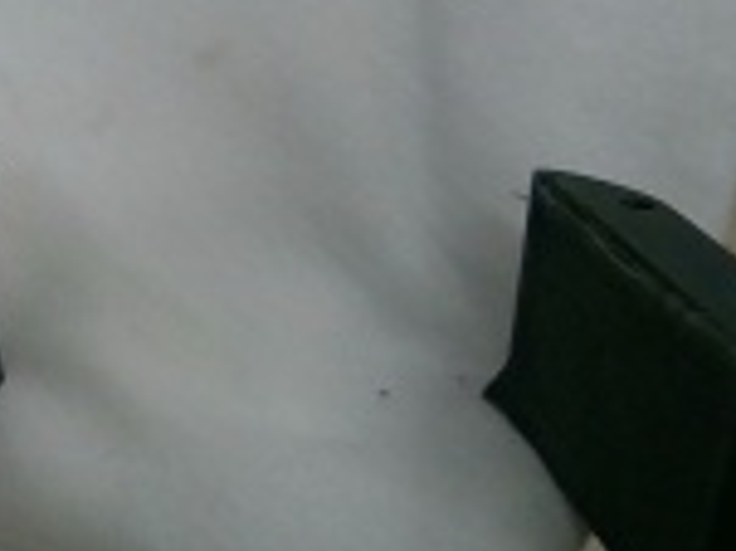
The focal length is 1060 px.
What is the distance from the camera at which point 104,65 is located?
0.336 feet

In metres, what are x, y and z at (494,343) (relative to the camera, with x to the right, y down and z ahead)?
(0.011, 0.006, 0.100)

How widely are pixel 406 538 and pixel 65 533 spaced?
0.03 meters

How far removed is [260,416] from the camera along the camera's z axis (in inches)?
3.63

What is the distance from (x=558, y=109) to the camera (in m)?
0.11

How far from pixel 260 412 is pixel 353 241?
18mm

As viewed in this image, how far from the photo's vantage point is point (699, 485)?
7.3 cm

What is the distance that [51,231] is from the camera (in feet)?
0.31

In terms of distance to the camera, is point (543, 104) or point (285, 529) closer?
point (285, 529)

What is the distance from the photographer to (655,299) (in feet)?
0.25

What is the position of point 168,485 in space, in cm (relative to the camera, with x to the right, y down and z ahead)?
(-1.7, 1.7, 8.7)

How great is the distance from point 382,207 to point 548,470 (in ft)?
0.09

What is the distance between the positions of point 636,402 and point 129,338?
41 millimetres

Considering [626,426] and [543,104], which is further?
[543,104]

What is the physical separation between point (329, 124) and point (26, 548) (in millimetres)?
48

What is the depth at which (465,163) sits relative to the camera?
0.10 meters

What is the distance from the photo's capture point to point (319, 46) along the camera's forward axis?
108mm

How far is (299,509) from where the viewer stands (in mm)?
88

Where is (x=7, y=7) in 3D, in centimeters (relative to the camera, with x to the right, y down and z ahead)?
(-3.7, -2.8, 10.3)
